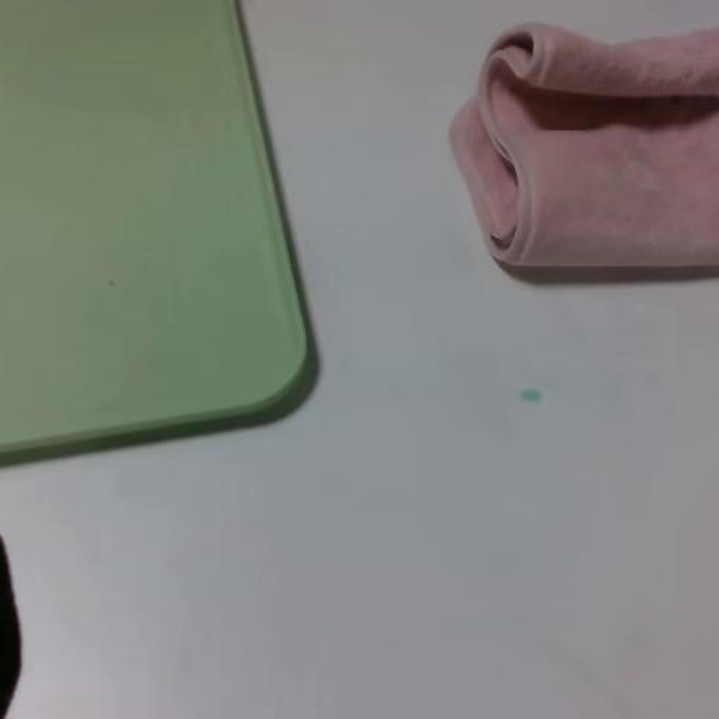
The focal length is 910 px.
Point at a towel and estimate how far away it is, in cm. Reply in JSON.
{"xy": [664, 150], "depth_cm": 39.3}
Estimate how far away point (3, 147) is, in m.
0.405
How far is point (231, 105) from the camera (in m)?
0.425
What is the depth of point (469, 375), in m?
0.364
